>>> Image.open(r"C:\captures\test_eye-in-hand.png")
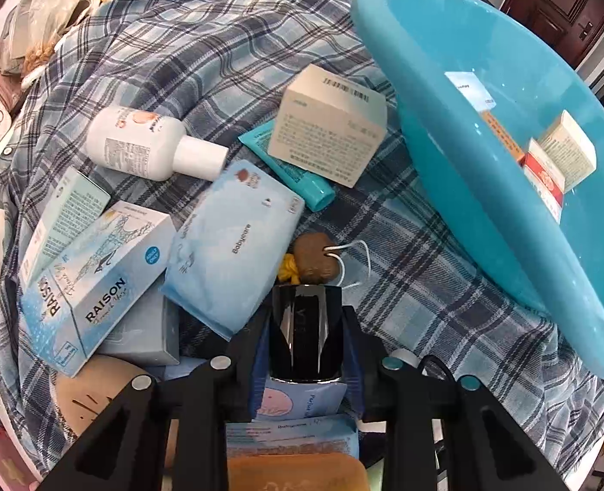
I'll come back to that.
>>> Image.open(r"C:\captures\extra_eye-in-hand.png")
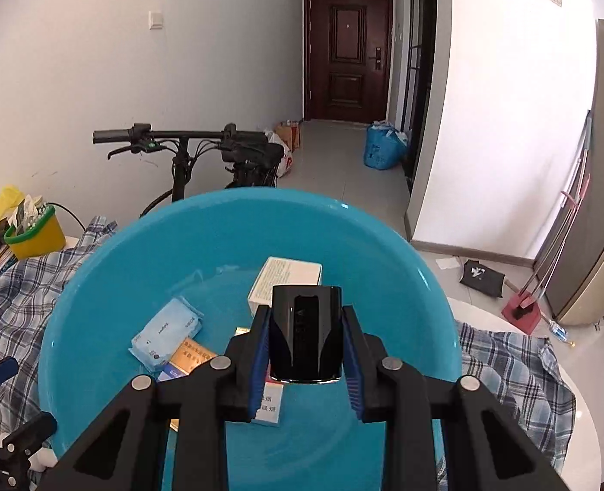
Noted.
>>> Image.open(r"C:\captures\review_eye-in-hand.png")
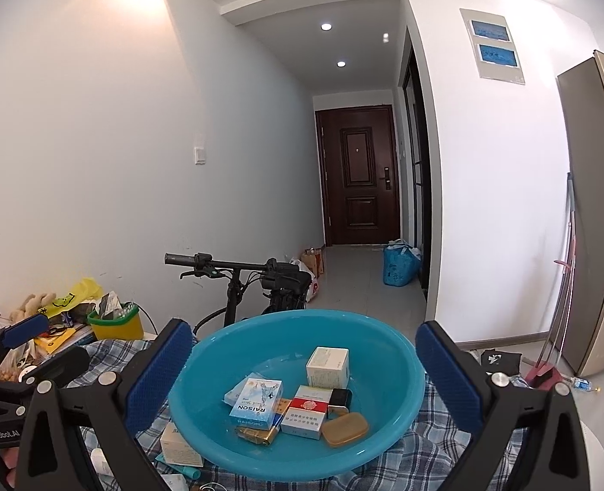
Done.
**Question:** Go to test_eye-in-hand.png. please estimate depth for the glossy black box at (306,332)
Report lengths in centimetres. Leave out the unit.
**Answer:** 10.3

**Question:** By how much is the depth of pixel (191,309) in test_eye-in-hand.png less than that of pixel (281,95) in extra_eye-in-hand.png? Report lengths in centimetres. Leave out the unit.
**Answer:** 249.9

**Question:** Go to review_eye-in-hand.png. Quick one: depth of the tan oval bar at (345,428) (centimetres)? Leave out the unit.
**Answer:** 29.5

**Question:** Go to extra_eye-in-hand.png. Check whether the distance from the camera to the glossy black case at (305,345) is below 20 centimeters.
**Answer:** Yes.

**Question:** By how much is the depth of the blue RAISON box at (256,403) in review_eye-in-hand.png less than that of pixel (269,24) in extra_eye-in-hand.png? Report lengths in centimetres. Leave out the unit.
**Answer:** 149.0

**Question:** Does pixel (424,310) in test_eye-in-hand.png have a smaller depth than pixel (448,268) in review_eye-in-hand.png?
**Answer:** Yes.

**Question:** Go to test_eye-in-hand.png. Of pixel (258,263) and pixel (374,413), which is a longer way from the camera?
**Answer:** pixel (258,263)

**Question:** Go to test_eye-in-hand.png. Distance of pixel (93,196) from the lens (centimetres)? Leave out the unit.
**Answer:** 11.4

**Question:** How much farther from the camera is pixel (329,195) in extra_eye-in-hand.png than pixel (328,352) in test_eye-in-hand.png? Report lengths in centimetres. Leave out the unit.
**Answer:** 189.6

